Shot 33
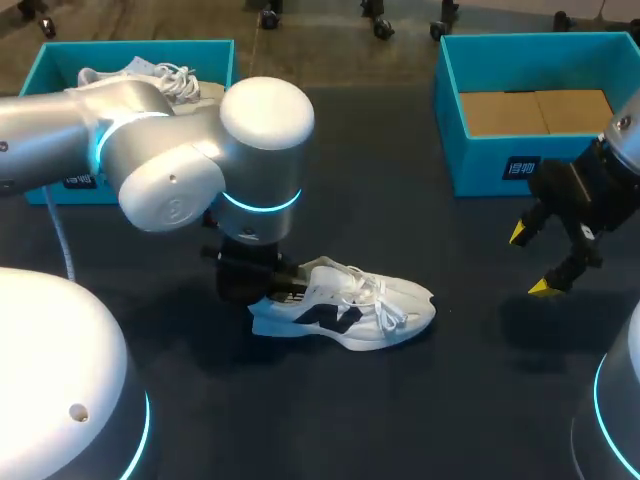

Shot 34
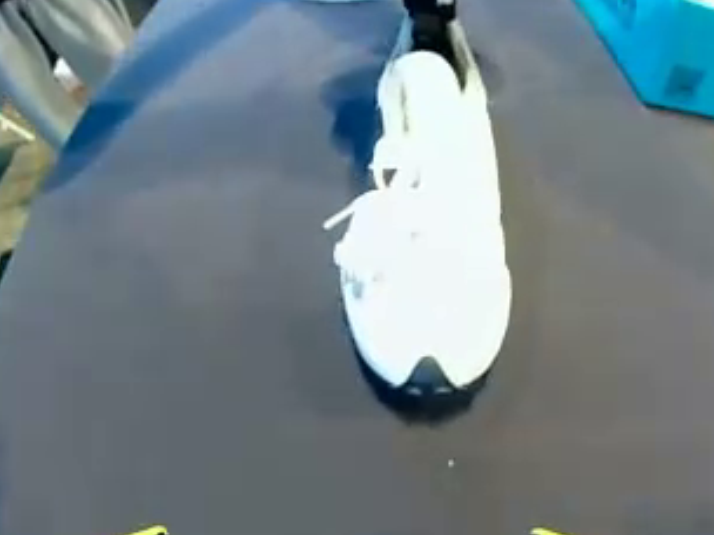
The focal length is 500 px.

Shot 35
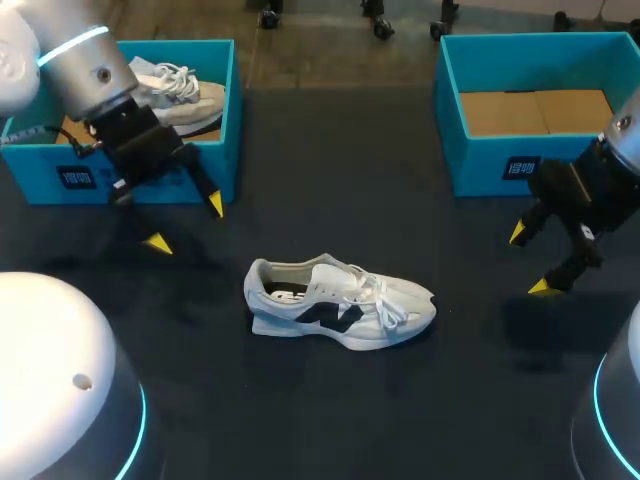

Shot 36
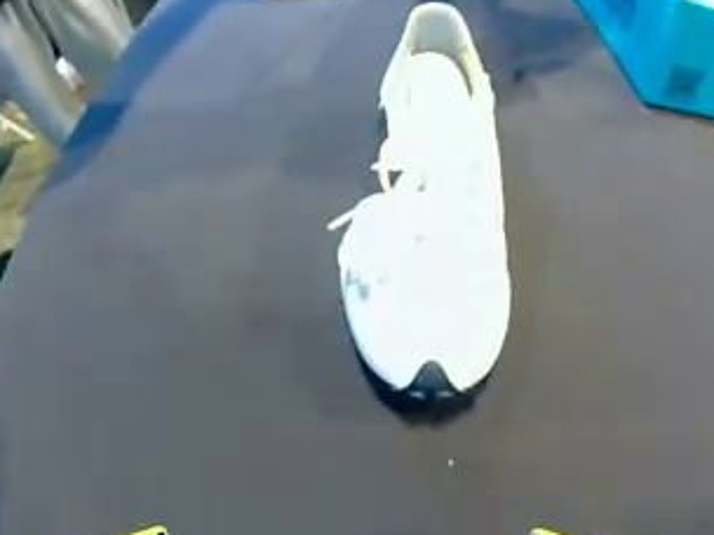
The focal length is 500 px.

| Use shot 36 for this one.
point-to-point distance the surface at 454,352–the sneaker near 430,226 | 2.8 inches. |
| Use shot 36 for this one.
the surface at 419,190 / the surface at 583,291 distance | 5.8 inches. |
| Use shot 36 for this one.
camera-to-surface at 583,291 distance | 12.9 inches. |
